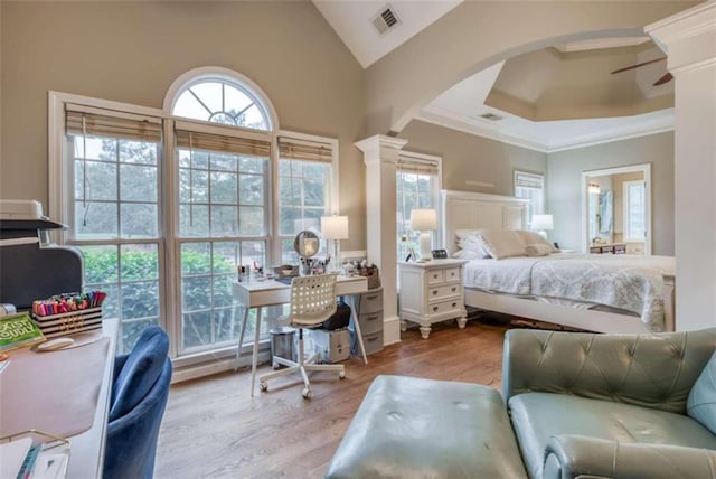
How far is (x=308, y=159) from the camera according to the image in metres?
3.28

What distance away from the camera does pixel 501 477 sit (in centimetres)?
101

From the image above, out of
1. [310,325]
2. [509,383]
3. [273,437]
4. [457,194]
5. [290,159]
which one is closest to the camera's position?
[509,383]

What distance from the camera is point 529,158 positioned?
577cm

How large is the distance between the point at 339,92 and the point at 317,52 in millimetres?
426

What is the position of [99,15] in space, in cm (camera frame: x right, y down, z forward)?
(-178, -154, 234)

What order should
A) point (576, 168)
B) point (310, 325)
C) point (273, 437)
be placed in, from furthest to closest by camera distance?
point (576, 168), point (310, 325), point (273, 437)

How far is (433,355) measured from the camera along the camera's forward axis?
318cm

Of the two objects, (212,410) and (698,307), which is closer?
(698,307)

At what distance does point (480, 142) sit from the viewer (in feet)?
16.4

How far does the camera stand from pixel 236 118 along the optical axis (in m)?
2.97

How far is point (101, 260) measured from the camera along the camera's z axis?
245 cm

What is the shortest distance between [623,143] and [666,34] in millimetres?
4234

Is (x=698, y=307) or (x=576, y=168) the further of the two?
(x=576, y=168)

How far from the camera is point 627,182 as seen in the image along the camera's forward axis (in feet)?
23.1

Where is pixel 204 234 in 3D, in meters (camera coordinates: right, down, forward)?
(-1.28, -0.04, 2.83)

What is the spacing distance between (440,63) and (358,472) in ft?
9.69

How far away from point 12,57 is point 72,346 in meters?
2.01

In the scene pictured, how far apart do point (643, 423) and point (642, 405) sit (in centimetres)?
22

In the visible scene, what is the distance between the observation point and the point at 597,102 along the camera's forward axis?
185 inches

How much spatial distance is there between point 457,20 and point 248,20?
1.76 meters

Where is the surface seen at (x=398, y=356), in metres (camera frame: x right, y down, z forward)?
(0.38, 1.09, 3.17)

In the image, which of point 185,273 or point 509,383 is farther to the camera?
point 185,273
